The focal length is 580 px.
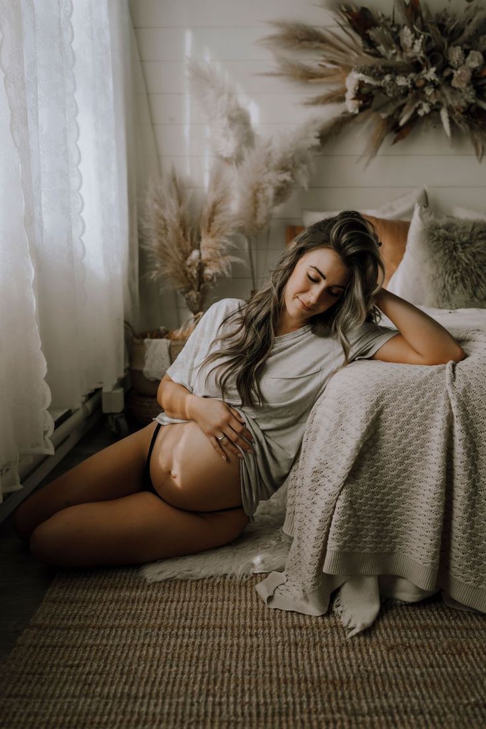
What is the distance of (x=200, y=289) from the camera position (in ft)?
10.0

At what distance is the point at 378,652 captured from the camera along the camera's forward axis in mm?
1278

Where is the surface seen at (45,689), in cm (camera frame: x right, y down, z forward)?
(-39, 64, 115)

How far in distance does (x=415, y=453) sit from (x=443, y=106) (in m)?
2.34

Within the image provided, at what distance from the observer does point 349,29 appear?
3.02 m

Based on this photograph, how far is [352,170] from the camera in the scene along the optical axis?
321 cm

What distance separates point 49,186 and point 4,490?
97 cm

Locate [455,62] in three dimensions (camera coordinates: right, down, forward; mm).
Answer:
(1060, -1504, 2902)

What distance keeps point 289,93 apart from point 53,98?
167cm

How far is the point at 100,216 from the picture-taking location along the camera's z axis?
7.88 ft

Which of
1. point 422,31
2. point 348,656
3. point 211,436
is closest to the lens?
point 348,656

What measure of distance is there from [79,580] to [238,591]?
1.38 feet

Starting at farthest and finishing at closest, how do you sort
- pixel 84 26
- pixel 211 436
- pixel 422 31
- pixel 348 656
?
pixel 422 31 > pixel 84 26 > pixel 211 436 > pixel 348 656

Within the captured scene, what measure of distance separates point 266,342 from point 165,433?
0.40 meters

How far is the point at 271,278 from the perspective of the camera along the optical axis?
1.59 m

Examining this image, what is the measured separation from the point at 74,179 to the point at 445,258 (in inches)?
59.4

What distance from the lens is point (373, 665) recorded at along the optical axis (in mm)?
1231

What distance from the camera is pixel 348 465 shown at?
1.35 m

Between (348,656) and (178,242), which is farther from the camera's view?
(178,242)

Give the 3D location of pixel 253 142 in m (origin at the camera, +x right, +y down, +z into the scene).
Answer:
(0.06, -1.21, 3.17)

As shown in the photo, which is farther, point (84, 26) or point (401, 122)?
point (401, 122)

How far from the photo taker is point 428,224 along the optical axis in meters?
2.60
